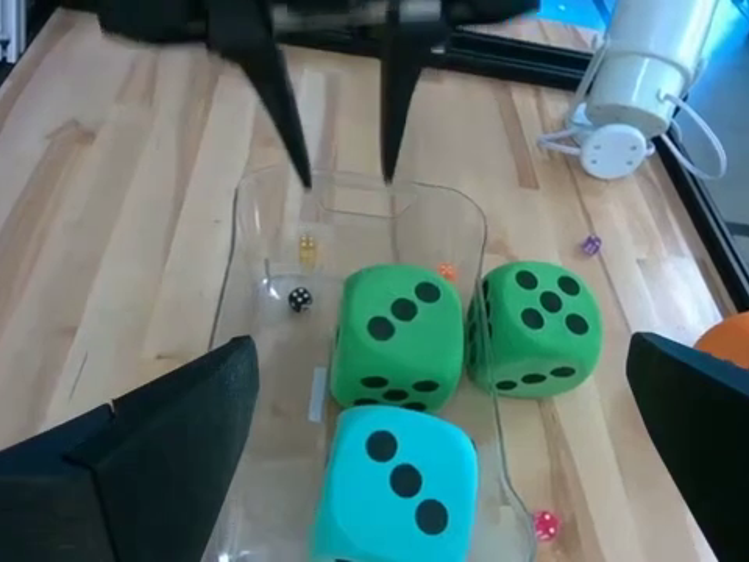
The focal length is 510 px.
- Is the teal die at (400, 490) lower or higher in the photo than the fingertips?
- lower
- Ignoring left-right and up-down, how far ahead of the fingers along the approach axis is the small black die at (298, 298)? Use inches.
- 10.4 inches
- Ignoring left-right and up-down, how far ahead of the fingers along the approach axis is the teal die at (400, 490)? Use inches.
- 4.3 inches
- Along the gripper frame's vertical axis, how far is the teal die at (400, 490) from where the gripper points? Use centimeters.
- 13.5 centimeters down
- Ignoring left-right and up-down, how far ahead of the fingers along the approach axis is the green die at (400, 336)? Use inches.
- 7.2 inches
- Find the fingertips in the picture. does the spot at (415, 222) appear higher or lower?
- higher
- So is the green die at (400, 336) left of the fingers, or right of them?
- left
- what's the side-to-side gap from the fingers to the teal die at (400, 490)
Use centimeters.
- 1.5 centimeters left
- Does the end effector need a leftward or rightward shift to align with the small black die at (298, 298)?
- left
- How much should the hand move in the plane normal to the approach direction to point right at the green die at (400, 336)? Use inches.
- 0.6 inches left, then 3.3 inches down
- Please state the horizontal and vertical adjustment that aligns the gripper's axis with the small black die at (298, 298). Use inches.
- 3.7 inches left, then 3.7 inches down
